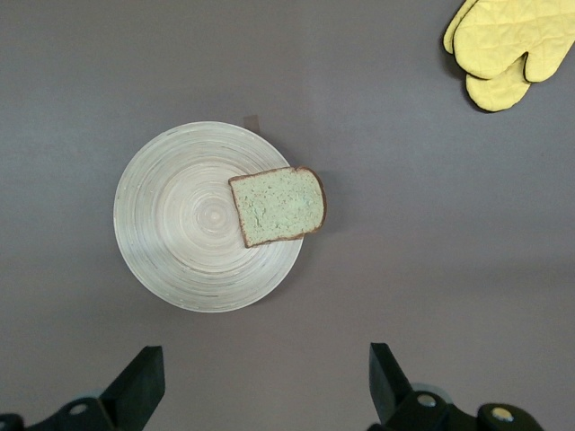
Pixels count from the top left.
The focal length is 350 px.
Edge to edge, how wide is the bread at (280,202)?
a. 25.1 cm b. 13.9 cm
b
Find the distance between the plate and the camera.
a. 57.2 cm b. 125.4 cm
a
